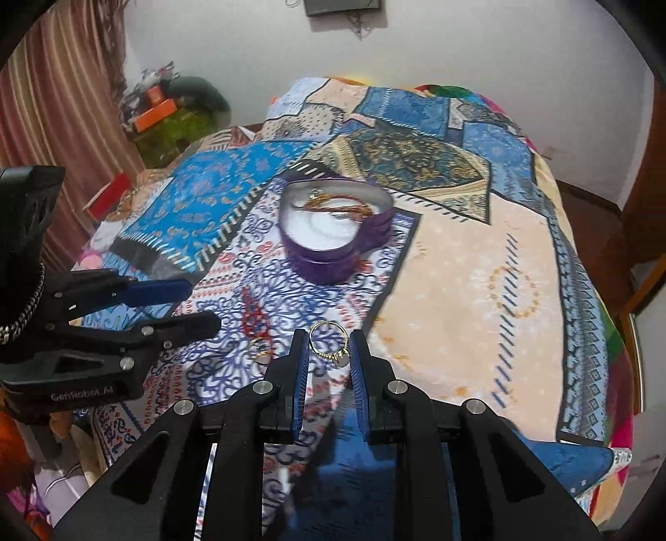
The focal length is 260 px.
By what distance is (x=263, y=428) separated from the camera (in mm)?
63

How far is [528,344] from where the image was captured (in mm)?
145

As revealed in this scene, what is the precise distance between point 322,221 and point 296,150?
19.3 cm

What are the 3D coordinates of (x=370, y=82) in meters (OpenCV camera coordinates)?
(0.257, -1.068, 1.112)

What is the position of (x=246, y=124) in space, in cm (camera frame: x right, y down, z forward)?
(-54.1, -105.1, 151.1)

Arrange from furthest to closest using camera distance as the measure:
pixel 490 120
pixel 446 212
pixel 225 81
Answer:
pixel 225 81 → pixel 490 120 → pixel 446 212

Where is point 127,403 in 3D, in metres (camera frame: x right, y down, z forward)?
(-0.139, 0.090, 0.125)

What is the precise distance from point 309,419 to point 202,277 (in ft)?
0.533

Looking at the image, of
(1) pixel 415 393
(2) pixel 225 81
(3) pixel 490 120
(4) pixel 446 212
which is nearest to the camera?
(1) pixel 415 393

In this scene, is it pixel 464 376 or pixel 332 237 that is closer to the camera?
pixel 464 376

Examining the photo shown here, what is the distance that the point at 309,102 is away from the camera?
0.580m

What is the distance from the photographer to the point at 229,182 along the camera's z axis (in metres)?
0.313

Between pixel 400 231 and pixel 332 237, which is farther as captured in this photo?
pixel 400 231

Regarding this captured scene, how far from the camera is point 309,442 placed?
0.113 m

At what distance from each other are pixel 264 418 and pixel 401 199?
0.797ft

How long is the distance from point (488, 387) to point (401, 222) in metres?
0.164

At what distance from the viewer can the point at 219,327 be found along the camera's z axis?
13.4cm

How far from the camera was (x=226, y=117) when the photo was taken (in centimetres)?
148.1

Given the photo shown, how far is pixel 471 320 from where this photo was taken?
0.167 meters

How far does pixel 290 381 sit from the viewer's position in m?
0.082

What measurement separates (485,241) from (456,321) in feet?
0.327

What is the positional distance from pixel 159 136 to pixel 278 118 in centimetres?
116.2
